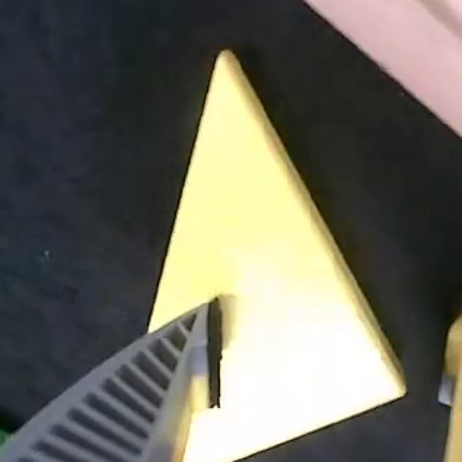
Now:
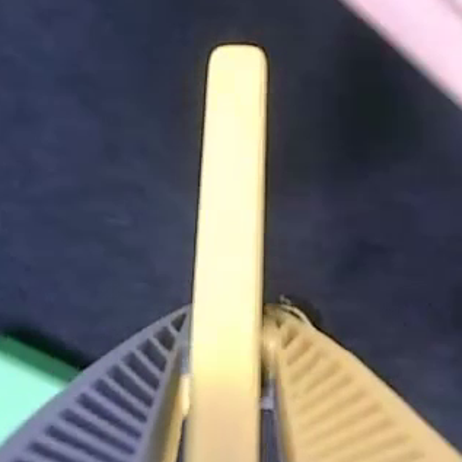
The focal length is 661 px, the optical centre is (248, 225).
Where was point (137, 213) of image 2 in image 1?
[66, 249]
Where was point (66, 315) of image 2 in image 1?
out of view
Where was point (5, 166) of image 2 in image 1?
out of view
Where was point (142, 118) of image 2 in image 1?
[68, 136]
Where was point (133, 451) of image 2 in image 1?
on the gripper
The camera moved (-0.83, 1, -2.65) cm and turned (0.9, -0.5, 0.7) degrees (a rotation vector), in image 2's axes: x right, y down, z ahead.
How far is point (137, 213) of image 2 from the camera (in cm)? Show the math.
In image 1: (66, 249)
Lens distortion: small
Corrected for the turn = (66, 249) rotated by (-0.9, 0.5, -0.7) degrees = (72, 262)
Disparity in x = 72 − 137 = -65 px
Pixels from centre = 72 − 248 = -176 px
Depth = (focal length × move right − pixels from centre × move ahead) ÷ disparity = (661 × (-0.83) − (-176) × (-2.65)) ÷ (-65) = (-548.63 − 466.4) ÷ (-65) = -1015.03 ÷ (-65) = 15.6 cm
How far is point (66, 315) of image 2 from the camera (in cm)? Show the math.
In image 1: out of view, so can't triangulate
Estimated depth ≈ 16.9 cm
